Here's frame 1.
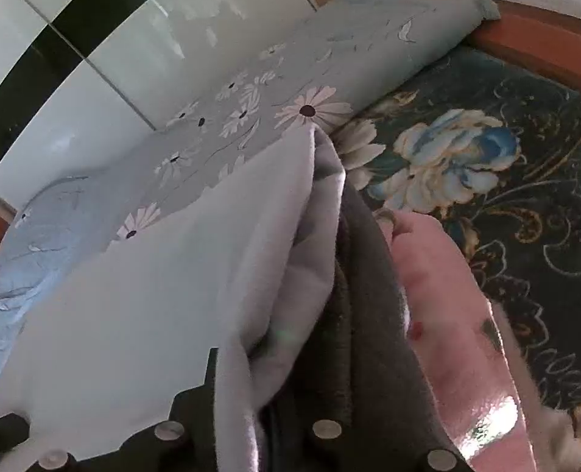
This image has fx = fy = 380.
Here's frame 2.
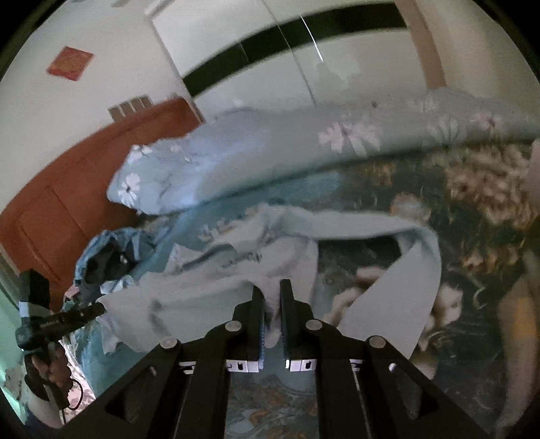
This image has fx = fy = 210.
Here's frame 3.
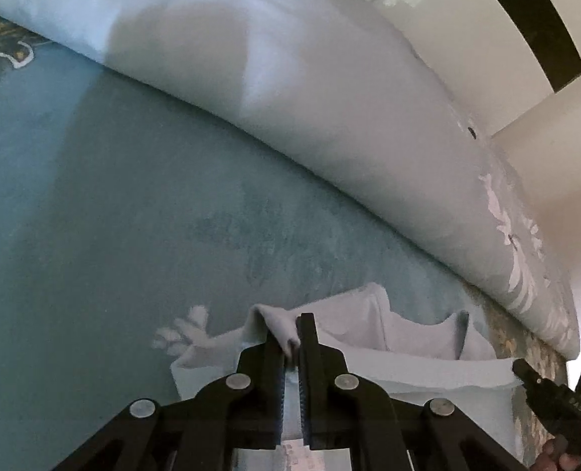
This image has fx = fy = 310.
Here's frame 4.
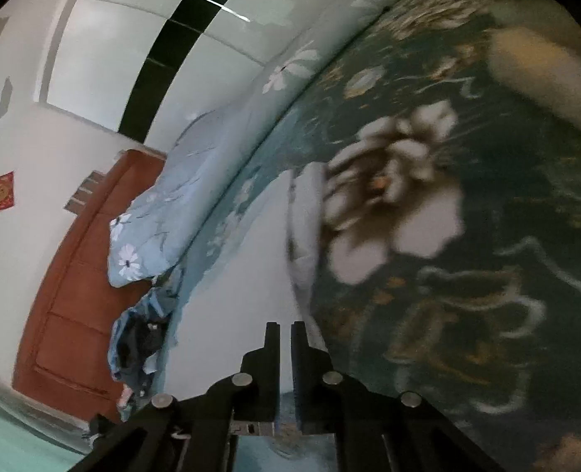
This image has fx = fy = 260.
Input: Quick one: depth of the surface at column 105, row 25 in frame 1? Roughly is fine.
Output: I'd estimate 5 feet.
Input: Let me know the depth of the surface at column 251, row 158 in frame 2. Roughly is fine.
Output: That's 2 feet.
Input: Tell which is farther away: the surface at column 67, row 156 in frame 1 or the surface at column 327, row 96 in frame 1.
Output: The surface at column 67, row 156 in frame 1 is further away.
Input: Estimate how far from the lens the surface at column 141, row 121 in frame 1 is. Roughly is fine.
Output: Around 6 feet.
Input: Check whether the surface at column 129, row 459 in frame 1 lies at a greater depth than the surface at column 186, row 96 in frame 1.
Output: No.
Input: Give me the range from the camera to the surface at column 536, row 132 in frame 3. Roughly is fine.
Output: That's 7 feet.
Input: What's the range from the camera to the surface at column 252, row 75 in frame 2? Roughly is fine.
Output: Somewhere near 4 feet.
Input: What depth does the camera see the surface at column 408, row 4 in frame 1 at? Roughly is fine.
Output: 2 feet from the camera.
